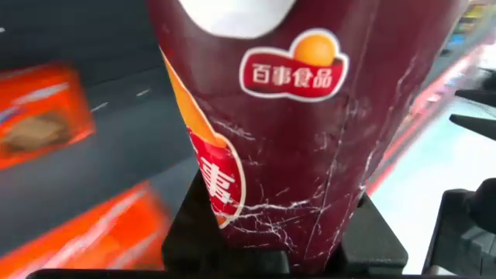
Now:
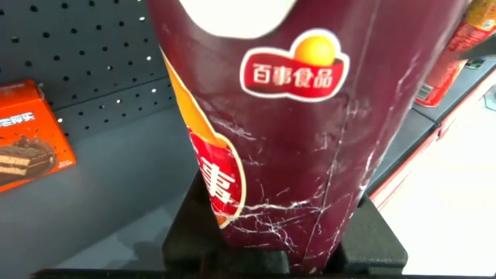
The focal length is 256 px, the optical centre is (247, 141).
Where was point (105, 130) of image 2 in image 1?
[110, 113]
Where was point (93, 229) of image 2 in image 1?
[106, 185]
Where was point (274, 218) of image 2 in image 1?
on the gripper
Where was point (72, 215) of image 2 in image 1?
[88, 175]
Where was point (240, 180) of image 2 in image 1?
on the gripper
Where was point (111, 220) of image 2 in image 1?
[120, 179]
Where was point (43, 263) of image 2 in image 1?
[68, 208]
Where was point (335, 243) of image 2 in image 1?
on the gripper
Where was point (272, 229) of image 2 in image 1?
on the gripper
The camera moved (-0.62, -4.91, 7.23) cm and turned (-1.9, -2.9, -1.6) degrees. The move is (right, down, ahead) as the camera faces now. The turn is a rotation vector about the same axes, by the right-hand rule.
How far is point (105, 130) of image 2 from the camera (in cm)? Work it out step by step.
Match in image 1: (110, 113)
Lens distortion: small
With the camera's turn undone = (110, 113) rotated by (1.9, 2.9, 1.6) degrees = (127, 102)
Disparity in y = 102 − 130 = -28 px
Pixels from centre = 102 − 141 = -39 px
Depth = (focal length × move down − pixels from centre × move ahead) ÷ disparity = (256 × (-4.91) − (-39) × 7.23) ÷ (-28) = (-1256.96 − (-281.97)) ÷ (-28) = -974.99 ÷ (-28) = 34.8 cm
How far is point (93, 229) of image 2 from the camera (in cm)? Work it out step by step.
Match in image 1: (106, 185)
Lens distortion: small
With the camera's turn undone = (106, 185) rotated by (1.9, 2.9, 1.6) degrees = (122, 172)
Disparity in y = 172 − 229 = -57 px
Pixels from centre = 172 − 141 = 31 px
Depth = (focal length × move down − pixels from centre × move ahead) ÷ disparity = (256 × (-4.91) − 31 × 7.23) ÷ (-57) = (-1256.96 − 224.13) ÷ (-57) = -1481.09 ÷ (-57) = 26.0 cm
